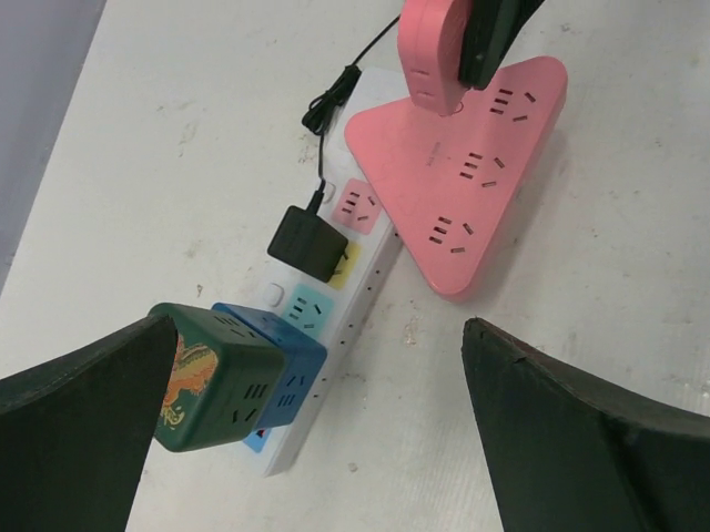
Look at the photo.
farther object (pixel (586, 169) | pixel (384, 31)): pixel (384, 31)
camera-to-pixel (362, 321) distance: 35 centimetres
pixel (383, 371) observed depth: 33 centimetres
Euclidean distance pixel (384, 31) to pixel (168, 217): 25 centimetres
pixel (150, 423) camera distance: 13 centimetres
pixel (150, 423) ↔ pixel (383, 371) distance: 22 centimetres
